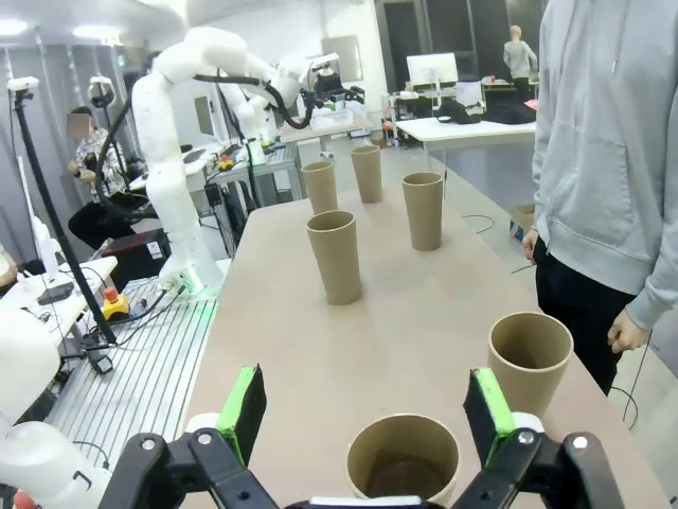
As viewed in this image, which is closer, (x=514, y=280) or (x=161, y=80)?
(x=514, y=280)

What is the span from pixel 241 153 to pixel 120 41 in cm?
385.0

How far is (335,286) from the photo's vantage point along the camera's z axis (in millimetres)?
691

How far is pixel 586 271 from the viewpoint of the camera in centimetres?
63.5

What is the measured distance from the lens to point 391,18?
4.865 meters

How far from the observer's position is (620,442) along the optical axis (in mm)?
349

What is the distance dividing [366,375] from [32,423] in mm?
494

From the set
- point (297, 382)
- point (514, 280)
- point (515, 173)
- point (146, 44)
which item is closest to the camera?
point (297, 382)

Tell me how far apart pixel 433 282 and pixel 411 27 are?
224.39 inches

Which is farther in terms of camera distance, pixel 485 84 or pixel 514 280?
pixel 485 84

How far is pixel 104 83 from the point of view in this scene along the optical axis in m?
2.020

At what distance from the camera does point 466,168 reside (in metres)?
4.172

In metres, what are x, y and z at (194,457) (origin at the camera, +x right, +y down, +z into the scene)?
(-0.036, 0.047, 0.084)

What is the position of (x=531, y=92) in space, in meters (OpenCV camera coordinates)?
(2.706, -2.502, 4.481)

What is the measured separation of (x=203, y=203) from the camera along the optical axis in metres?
2.796

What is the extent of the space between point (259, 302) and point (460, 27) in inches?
236.85

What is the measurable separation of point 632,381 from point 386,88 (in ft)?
17.322

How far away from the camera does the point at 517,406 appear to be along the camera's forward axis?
13.11 inches

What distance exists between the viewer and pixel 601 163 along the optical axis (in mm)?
538

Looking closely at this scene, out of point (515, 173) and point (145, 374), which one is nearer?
point (145, 374)

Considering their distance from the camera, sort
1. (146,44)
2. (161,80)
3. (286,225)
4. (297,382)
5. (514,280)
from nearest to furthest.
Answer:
(297,382)
(514,280)
(161,80)
(286,225)
(146,44)

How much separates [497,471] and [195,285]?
3.660ft

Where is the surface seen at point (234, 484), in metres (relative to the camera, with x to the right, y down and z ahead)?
(-0.023, 0.047, 0.074)
